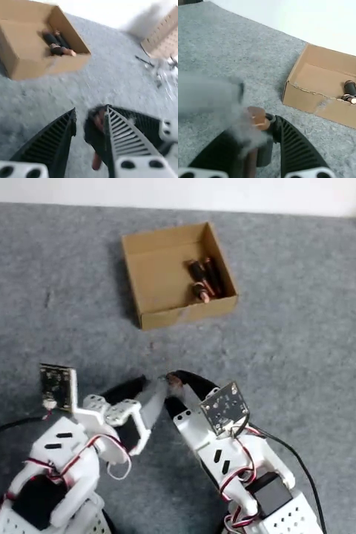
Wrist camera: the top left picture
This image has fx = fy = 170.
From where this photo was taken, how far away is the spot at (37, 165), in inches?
2.9 in
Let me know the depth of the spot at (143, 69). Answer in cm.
49.6 cm
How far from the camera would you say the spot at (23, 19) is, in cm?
35.1 cm
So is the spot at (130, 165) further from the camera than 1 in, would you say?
yes
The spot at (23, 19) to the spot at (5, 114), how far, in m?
0.223 m
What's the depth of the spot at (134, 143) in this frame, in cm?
8.8 cm
